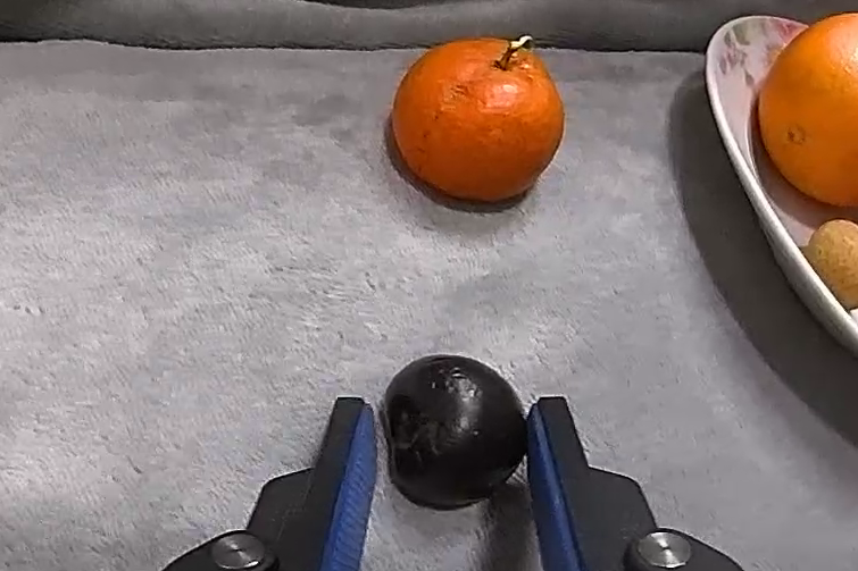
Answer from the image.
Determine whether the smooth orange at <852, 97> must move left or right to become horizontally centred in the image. Left
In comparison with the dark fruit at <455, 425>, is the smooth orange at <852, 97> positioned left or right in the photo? Right
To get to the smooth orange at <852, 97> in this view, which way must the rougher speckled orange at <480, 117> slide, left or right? Right
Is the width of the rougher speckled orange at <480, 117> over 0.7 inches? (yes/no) Yes
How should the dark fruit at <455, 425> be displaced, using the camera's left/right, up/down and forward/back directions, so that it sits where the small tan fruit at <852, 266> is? 4.4 inches to the right, 0.9 inches up and 2.3 inches forward
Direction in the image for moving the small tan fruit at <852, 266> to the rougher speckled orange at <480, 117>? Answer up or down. Up
